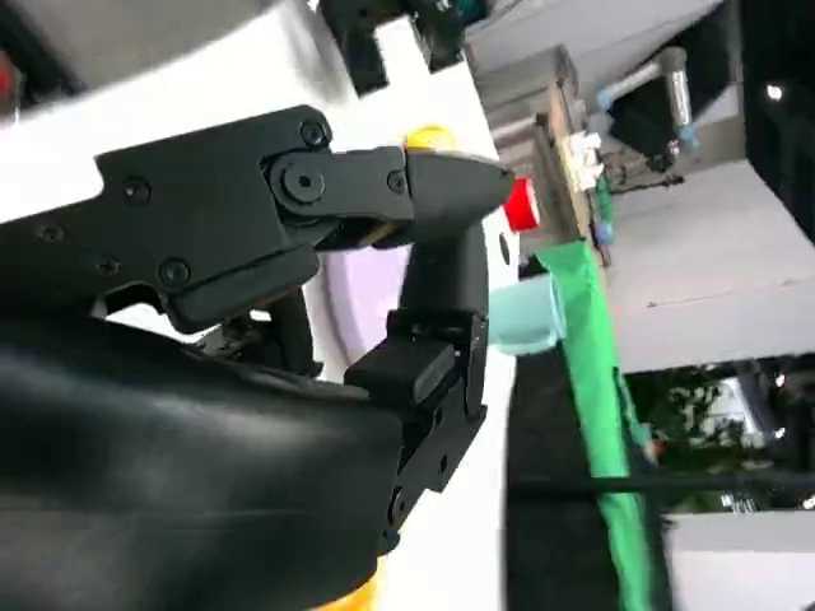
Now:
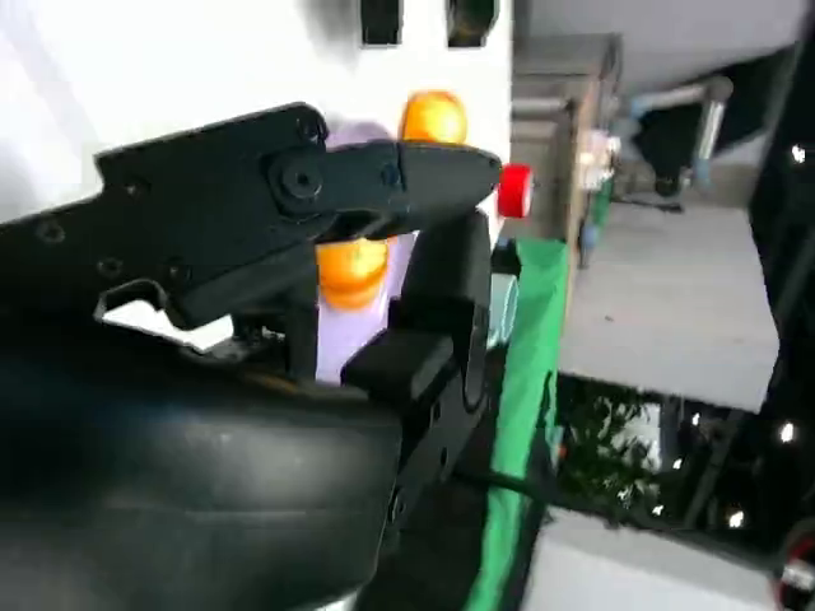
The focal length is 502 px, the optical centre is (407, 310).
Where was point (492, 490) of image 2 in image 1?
[603, 499]
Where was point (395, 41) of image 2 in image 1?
[384, 82]
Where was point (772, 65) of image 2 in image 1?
[716, 21]
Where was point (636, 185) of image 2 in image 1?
[628, 173]
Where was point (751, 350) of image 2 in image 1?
[810, 288]
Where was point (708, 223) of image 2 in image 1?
[713, 183]
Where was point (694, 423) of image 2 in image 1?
[779, 384]
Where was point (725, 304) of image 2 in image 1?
[763, 253]
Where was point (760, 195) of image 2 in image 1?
[753, 141]
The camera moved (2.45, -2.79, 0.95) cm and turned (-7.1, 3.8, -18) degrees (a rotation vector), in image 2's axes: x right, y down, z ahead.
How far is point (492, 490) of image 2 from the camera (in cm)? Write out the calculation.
Same point in image 1: (603, 499)
Lens distortion: small
With the camera's turn undone = (603, 499) rotated by (7.1, -3.8, 18) degrees = (505, 471)
Disparity in y = 471 − 490 = -19 px
Pixels from centre = 471 − 310 = 161 px
Depth = (focal length × move down − pixels from centre × move ahead) / disparity = (502 × (-2.79) − 161 × 0.95) / (-19) = (-1400.58 − 152.95) / (-19) = -1553.53 / (-19) = 81.8 cm
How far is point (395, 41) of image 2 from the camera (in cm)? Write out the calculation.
Same point in image 1: (384, 82)
Lens distortion: small
With the camera's turn undone = (384, 82) rotated by (7.1, -3.8, 18) degrees = (435, 2)
Disparity in x = 435 − 395 = 40 px
Pixels from centre = 435 − 407 = 28 px
Depth = (focal length × move right − pixels from centre × move ahead) / disparity = (502 × 2.45 − 28 × 0.95) / 40 = (1229.9 − 26.6) / 40 = 1203.3 / 40 = 30.1 cm
